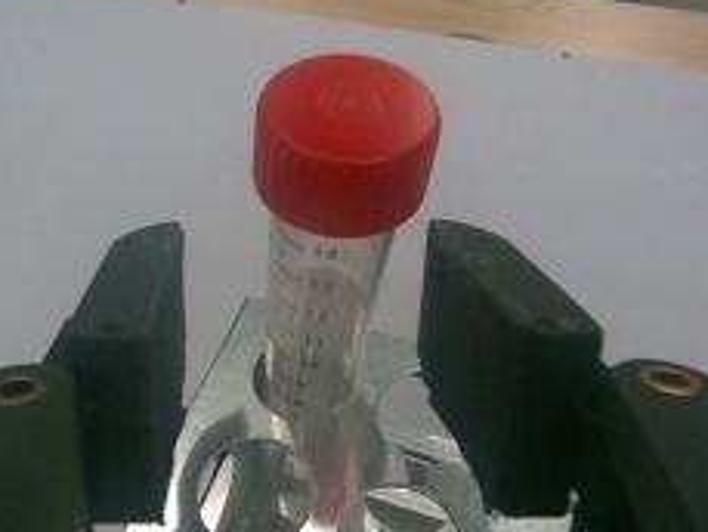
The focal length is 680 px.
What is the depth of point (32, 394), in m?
0.071
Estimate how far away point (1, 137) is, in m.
0.297
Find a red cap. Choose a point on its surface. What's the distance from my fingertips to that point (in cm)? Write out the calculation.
Where the fingertips would meet: pixel (309, 323), depth ~ 11.2 cm
Red cap: pixel (350, 122), depth ~ 7.3 cm
Forward = object depth - fingertip depth = 7.3 - 11.2 = -3.9 cm
Right of the fingertips ~ 0.2 cm
Down from the fingertips ~ -2.4 cm
Total distance = sqrt(forward**2 + right**2 + down**2) = sqrt((-3.9)**2 + 0.2**2 + (-2.4)**2) = 4.6 cm
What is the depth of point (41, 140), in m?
0.294
